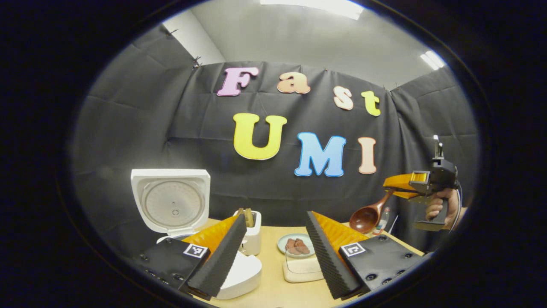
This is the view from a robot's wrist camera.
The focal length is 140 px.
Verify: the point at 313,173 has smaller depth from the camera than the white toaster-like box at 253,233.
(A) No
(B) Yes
A
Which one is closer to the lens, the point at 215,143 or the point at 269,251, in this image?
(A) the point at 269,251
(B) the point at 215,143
A
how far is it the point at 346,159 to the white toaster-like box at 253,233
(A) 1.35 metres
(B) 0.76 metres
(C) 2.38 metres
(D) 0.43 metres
B
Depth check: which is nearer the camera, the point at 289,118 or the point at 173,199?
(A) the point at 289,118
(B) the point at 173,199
B
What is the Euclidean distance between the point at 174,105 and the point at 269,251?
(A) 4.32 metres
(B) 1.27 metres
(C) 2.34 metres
B
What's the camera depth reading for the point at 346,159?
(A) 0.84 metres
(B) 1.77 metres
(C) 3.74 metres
A
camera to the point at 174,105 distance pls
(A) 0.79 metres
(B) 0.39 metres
A
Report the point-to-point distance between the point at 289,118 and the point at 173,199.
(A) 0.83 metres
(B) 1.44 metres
A
